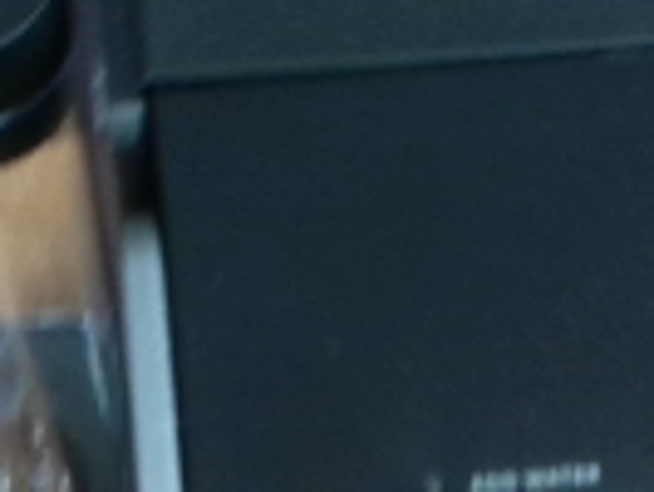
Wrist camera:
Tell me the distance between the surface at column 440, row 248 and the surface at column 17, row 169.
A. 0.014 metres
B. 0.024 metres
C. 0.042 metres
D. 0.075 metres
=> D
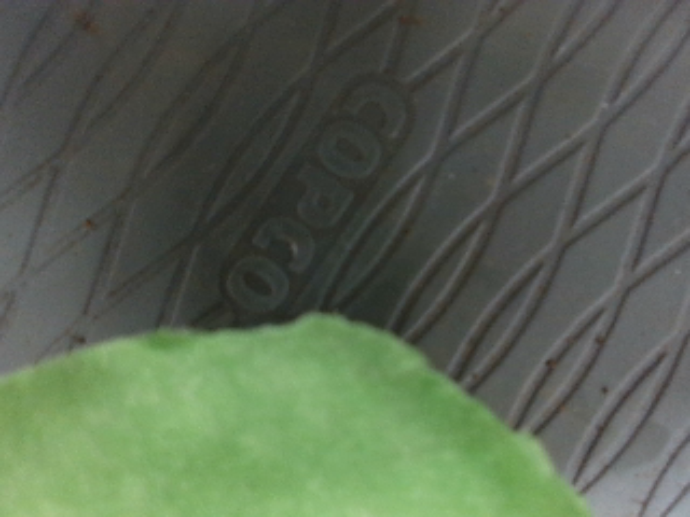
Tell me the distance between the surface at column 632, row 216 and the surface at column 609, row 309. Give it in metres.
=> 0.013 metres
